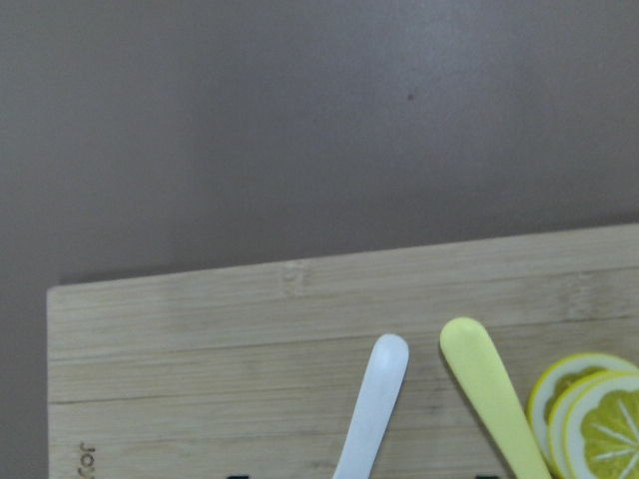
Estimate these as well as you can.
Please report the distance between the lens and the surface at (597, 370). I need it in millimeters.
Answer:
201 millimeters.
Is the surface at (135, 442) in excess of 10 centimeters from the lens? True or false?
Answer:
True.
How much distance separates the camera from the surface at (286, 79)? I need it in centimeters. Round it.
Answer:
27 centimeters.
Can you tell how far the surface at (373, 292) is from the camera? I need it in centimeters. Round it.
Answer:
23 centimeters.
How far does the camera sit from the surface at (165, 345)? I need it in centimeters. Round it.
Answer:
24 centimeters.
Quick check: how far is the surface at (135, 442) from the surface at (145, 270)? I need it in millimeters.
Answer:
92 millimeters.
